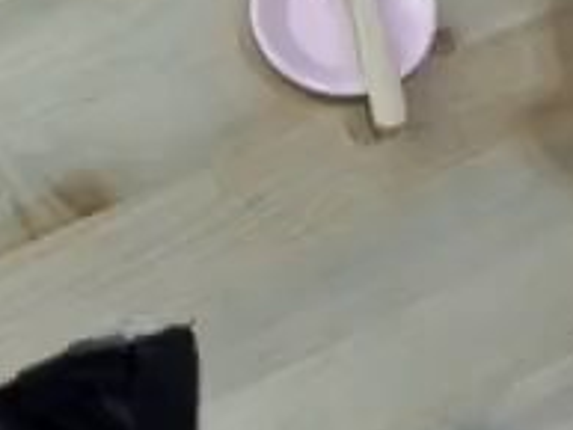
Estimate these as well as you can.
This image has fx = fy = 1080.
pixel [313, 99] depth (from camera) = 46.8 cm
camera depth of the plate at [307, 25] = 47.5 cm
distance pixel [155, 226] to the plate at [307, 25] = 11.1 cm
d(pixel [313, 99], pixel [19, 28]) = 13.0 cm
